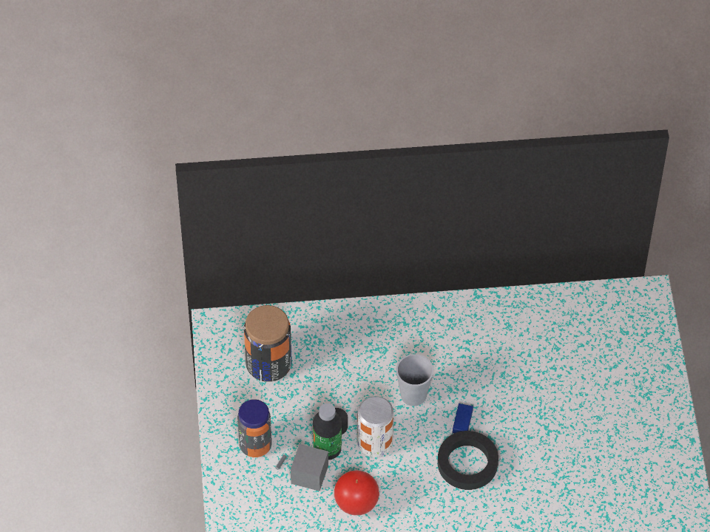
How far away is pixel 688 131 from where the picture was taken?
596.1 centimetres

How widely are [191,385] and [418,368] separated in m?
0.90

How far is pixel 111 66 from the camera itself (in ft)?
19.88

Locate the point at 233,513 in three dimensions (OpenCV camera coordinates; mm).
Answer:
(-225, 458, 4691)

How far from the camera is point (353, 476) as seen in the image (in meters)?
4.65

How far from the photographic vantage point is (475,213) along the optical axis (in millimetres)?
5094

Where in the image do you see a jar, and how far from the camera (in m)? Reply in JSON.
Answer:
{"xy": [254, 428], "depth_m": 4.664}

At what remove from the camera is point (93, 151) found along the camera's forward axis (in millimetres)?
5919

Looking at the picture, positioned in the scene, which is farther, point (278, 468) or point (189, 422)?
point (189, 422)

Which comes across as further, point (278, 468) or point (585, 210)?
point (585, 210)

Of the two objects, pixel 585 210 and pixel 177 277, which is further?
pixel 177 277

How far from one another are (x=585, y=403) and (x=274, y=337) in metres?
0.61

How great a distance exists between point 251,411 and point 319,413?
12.9 cm

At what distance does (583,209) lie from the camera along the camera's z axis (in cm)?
511.7

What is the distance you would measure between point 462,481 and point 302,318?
48.2 cm

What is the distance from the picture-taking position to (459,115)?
5.98m

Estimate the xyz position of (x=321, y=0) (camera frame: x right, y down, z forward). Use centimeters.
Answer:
(-8.2, -64.8, 617.7)

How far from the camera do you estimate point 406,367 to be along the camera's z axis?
479.8 centimetres

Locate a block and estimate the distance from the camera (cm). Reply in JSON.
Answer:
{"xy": [462, 418], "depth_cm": 478.6}
